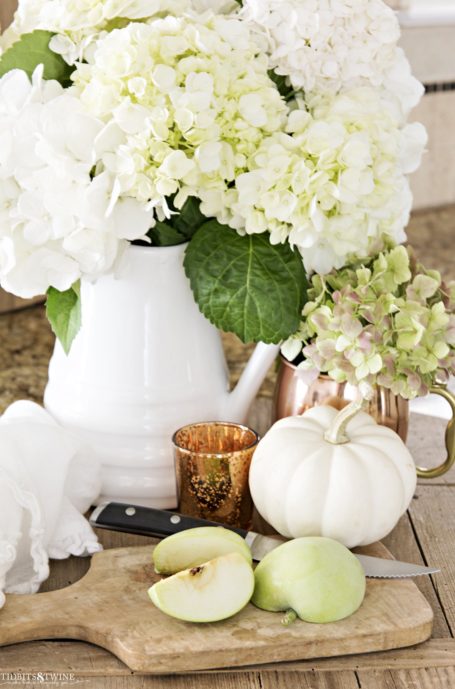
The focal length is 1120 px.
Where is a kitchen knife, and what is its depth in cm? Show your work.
Pixel: (255, 541)
Edge pixels: (93, 513), (437, 571)
Size in pixels = √((437 − 93)² + (571 − 513)²) = 349 px
Actual size ≈ 23.6 cm
Depth = focal length × actual size / size in pixels = 1120 × 23.6 / 349 = 75.7 cm
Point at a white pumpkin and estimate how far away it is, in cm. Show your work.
Pixel: (333, 475)
Edge pixels: (250, 473), (416, 476)
Size in pixels = √((416 − 250)² + (476 − 473)²) = 166 px
Actual size ≈ 10.9 cm
Depth = focal length × actual size / size in pixels = 1120 × 10.9 / 166 = 73.5 cm
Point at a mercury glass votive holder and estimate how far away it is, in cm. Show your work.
Pixel: (215, 472)
Edge pixels: (208, 422), (223, 523)
Size in pixels = √((223 − 208)² + (523 − 422)²) = 102 px
Actual size ≈ 7.0 cm
Depth = focal length × actual size / size in pixels = 1120 × 7.0 / 102 = 76.9 cm
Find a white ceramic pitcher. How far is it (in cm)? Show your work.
Pixel: (145, 375)
Edge pixels: (131, 501), (162, 249)
Size in pixels = √((162 − 131)² + (501 − 249)²) = 254 px
Actual size ≈ 18.1 cm
Depth = focal length × actual size / size in pixels = 1120 × 18.1 / 254 = 79.8 cm
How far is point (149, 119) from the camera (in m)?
0.690
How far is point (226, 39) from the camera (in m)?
0.720
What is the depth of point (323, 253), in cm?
79.1
